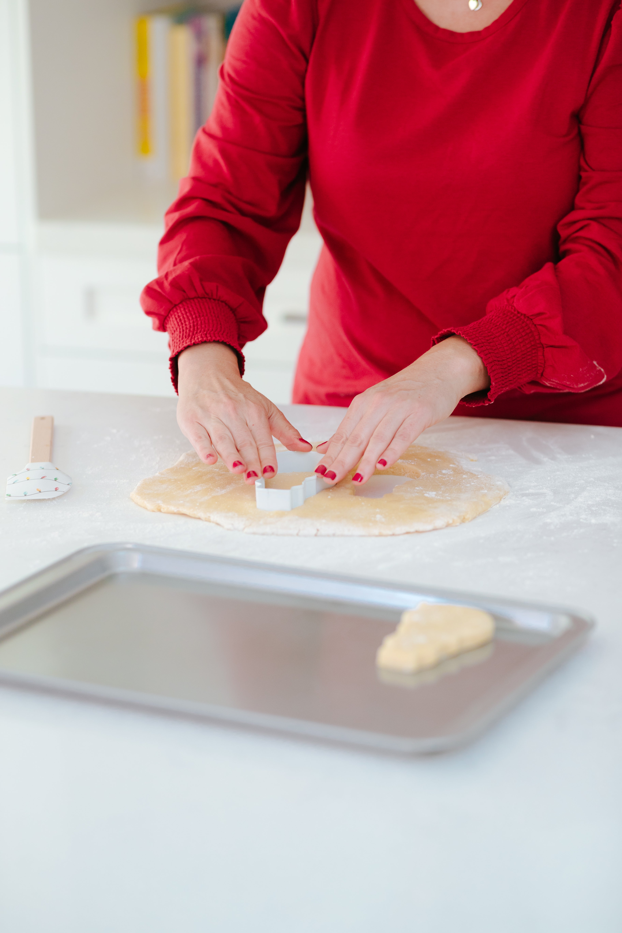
How much farther the surface at (250,425) is than the surface at (102,615) from the camera: 0.33 m.
Taking depth into account, the spatula seen at (39,467) and the rolled-out dough seen at (330,506) are 0.30 m apart.
The distance from the camera to the rolled-out dough seen at (330,506) is 1.40 m.
When the surface at (353,476) and the surface at (368,776) are compared by distance to the camera, the closer is the surface at (368,776).
Judging by eye, the spatula seen at (39,467) is 1.47 m from the camera.
The straight-line distance between the surface at (250,425) and the white cookie cutter seen at (295,492) is 0.12 m.
Along the camera's viewing axis, the white cookie cutter seen at (295,492) is 1.40 m out.
